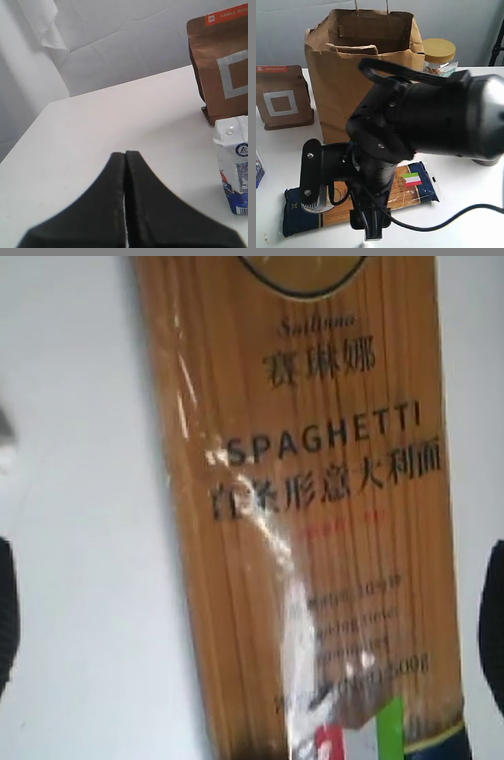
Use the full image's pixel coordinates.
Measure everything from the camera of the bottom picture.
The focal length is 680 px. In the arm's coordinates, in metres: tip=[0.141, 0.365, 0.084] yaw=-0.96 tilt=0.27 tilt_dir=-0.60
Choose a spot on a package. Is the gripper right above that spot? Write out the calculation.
Package: at (306, 447)
Spot straight below the gripper: (169, 472)
Offset right in the picture ~ 0.040 m
Offset up in the picture ~ 0.008 m
Picture right, in the arm's axes = (cos(yaw), sin(yaw)) = (cos(-0.96), sin(-0.96)) = (0.574, -0.819)
Picture up, in the arm's axes = (-sin(yaw), cos(yaw)) = (0.819, 0.574)
Move = offset right * picture right + offset up * picture up = 0.040 * (0.574, -0.819) + 0.008 * (0.819, 0.574) = (0.030, -0.028) m
Goal = tip + move = (0.141, 0.365) + (0.030, -0.028) = (0.171, 0.337) m
Distance to move = sqrt(0.030**2 + (-0.028)**2) = 0.041 m
Lined up (within 0.02 m)? 0.041 >= 0.02, so no
